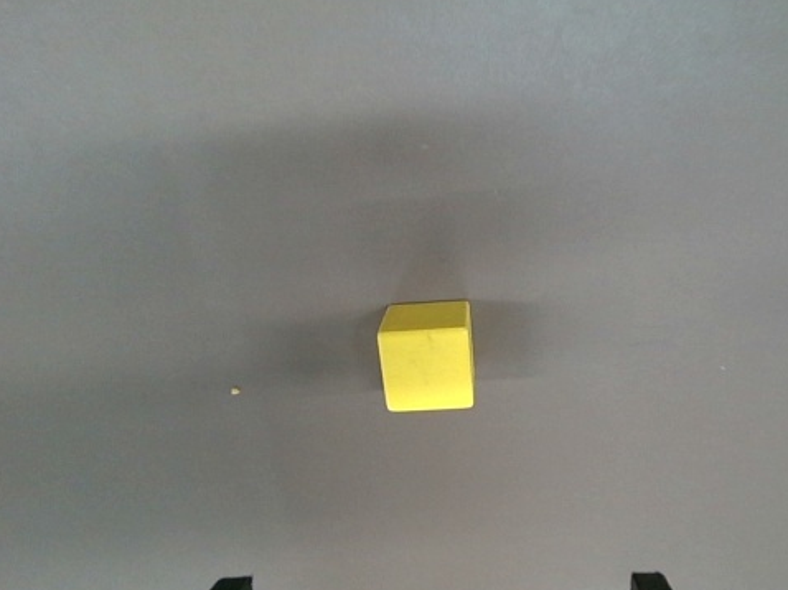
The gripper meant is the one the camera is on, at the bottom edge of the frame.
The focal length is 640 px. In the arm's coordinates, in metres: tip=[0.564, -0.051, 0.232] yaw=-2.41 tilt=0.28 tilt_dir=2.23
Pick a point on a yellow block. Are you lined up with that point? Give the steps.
Yellow block: pixel (424, 335)
Where the gripper would land: (468, 330)
Error right in the image ≈ -0.023 m
Error up in the image ≈ -0.003 m
Image right, in the arm's axes = (cos(yaw), sin(yaw)) = (cos(-2.41), sin(-2.41)) = (-0.744, -0.668)
Image up, in the arm's axes = (-sin(yaw), cos(yaw)) = (0.668, -0.744)
Move = error right × image right + error up × image up = -0.023 × (-0.744, -0.668) + (-0.003) × (0.668, -0.744) = (0.015, 0.018) m
New position = tip + move = (0.564, -0.051) + (0.015, 0.018) = (0.579, -0.033) m
Length of the move = √(0.015² + 0.018²) = 0.023 m
Lined up (within 0.02 m)? 0.023 ≥ 0.02, so no
